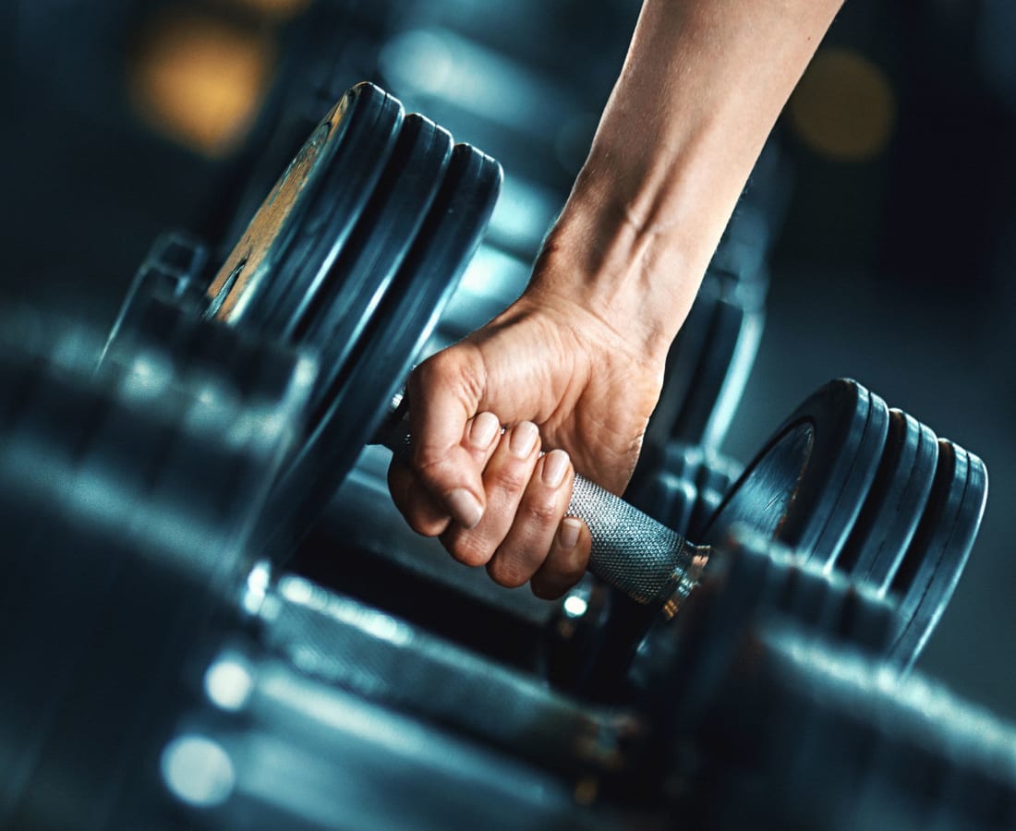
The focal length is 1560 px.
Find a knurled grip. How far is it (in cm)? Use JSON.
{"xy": [615, 536], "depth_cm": 62.2}
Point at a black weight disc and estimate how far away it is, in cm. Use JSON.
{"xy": [394, 333], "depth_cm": 58.2}
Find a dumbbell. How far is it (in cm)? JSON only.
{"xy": [399, 292], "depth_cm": 58.7}
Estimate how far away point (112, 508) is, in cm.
44.5
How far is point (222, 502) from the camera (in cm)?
44.9
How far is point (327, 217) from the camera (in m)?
0.584
